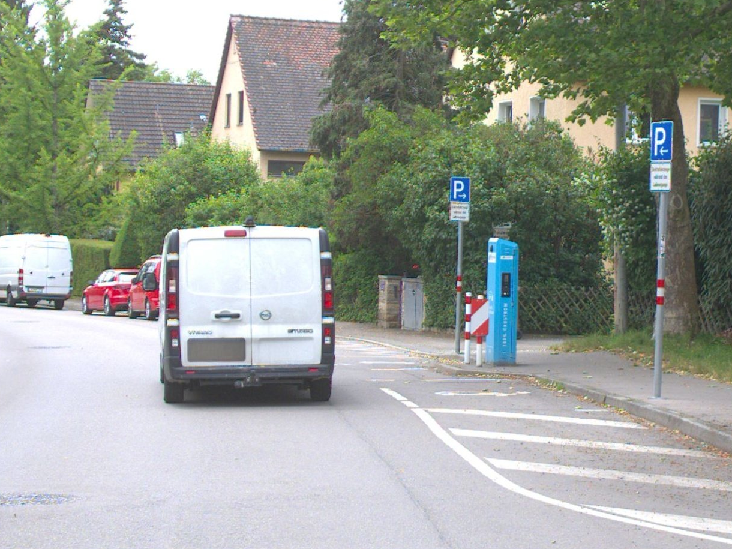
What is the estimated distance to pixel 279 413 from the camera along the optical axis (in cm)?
2135

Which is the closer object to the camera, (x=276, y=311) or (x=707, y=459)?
(x=707, y=459)

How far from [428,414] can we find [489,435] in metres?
2.54

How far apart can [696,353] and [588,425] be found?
354 inches

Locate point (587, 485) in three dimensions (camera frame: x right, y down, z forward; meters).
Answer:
(1.59, 1.51, 14.74)

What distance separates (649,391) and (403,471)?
8553 millimetres

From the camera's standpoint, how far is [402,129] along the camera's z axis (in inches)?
1801

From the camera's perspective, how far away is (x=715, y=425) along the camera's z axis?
18.7 m

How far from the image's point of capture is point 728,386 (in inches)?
976

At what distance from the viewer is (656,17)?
96.9 ft

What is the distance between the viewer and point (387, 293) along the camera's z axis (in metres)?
48.8

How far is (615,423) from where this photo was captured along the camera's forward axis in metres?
20.4

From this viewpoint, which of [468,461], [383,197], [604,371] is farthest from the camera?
[383,197]

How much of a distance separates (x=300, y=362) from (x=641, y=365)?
28.2ft

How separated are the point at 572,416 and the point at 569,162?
2207cm

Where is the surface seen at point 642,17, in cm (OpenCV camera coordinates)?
(398, -367, 2949)

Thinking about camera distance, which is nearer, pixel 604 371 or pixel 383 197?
pixel 604 371

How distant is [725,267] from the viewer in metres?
34.8

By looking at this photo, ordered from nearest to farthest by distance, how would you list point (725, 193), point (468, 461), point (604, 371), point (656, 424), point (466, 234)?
1. point (468, 461)
2. point (656, 424)
3. point (604, 371)
4. point (725, 193)
5. point (466, 234)

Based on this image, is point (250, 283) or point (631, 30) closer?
point (250, 283)

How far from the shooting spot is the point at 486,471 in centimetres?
1569

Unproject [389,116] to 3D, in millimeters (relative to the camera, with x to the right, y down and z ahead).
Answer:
(526, -3542, 46459)

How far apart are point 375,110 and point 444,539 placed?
121ft
